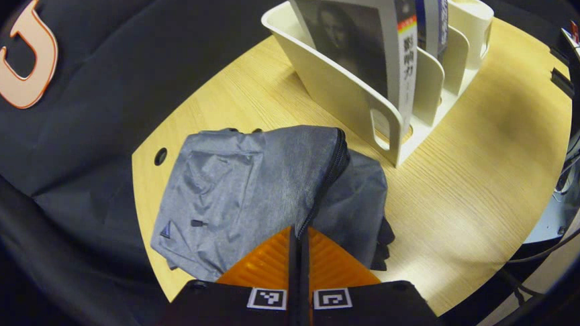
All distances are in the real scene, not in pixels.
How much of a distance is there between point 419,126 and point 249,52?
530mm

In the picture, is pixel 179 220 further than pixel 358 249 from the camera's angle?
Yes

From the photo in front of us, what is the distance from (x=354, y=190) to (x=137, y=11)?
58.6cm

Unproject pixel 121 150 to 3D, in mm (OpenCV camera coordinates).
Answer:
(-546, -29, 537)

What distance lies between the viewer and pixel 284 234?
0.439 feet

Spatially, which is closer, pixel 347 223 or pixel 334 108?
pixel 347 223

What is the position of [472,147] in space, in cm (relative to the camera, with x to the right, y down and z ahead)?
(27.6, -1.8, 23.6)

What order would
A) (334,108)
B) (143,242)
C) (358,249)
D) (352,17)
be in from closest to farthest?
(352,17)
(358,249)
(334,108)
(143,242)

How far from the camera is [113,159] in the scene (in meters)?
0.534

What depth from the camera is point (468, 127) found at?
9.75 inches

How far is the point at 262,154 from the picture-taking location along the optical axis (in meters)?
0.341

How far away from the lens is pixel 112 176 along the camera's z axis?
573mm

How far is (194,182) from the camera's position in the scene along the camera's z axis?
1.214ft

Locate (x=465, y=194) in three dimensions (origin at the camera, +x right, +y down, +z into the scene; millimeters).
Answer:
(242, 58, 222)

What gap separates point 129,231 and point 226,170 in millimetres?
621

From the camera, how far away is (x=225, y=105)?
48.7 cm

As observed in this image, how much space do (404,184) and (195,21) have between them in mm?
600

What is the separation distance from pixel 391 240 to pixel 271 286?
0.701ft

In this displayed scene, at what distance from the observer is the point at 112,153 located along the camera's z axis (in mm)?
517

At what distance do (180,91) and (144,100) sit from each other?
115 millimetres

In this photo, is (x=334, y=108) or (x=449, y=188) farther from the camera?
(x=334, y=108)

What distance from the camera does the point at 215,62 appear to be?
1.744ft

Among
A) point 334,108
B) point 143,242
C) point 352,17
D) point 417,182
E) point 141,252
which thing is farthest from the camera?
point 141,252
